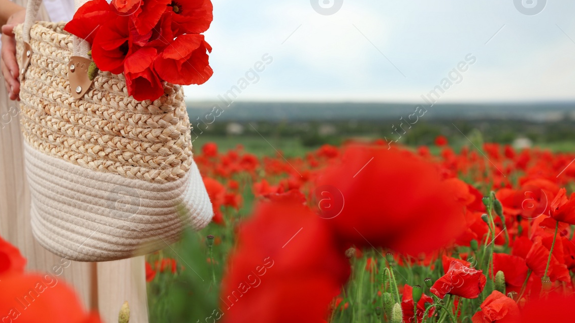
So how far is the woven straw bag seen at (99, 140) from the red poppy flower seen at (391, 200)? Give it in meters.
0.656 m
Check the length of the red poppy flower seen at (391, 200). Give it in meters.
0.082 m
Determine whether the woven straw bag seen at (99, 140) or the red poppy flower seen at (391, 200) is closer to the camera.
The red poppy flower
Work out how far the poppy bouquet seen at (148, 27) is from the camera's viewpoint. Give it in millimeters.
960 mm
